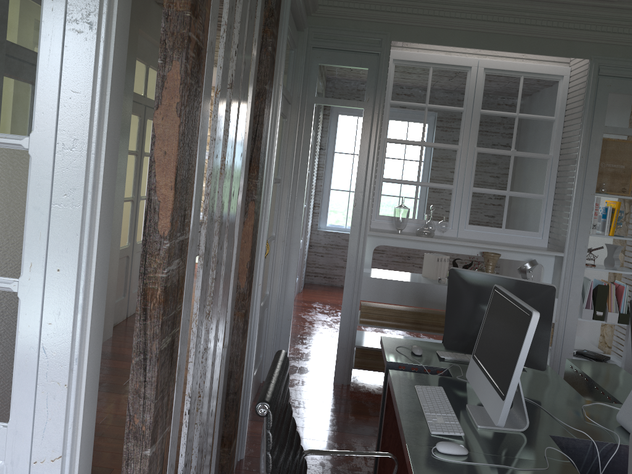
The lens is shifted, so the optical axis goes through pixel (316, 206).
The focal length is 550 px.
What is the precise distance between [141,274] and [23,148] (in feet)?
2.08

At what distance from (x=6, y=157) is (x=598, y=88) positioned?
3.93m

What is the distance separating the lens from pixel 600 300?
418 centimetres

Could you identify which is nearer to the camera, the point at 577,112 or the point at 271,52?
the point at 271,52

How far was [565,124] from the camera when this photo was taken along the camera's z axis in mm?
4365

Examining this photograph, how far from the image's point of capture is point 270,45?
2.56m

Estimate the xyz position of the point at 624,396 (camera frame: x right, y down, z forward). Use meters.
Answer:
(1.42, 0.87, 2.51)

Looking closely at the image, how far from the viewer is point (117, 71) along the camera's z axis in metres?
1.65

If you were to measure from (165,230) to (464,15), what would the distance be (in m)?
3.38

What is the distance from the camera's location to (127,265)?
5.24m

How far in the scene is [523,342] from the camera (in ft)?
6.05

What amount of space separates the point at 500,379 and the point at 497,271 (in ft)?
20.6

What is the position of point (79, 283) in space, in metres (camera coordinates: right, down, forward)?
(-0.70, 0.23, 1.63)

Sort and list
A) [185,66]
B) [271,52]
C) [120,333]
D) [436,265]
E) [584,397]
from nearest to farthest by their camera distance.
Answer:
[185,66] < [271,52] < [584,397] < [436,265] < [120,333]

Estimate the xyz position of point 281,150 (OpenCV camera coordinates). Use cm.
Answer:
(-25, -40, 389)

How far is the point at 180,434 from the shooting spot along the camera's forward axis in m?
3.20

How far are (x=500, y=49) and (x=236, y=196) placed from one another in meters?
2.69

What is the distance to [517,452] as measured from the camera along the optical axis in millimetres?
1854

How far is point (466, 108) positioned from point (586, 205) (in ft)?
3.86

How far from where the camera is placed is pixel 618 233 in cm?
471

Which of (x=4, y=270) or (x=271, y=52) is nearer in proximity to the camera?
(x=4, y=270)

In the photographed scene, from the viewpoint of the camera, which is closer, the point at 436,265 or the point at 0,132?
the point at 0,132

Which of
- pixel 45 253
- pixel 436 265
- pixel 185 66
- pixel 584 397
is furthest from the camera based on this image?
pixel 436 265
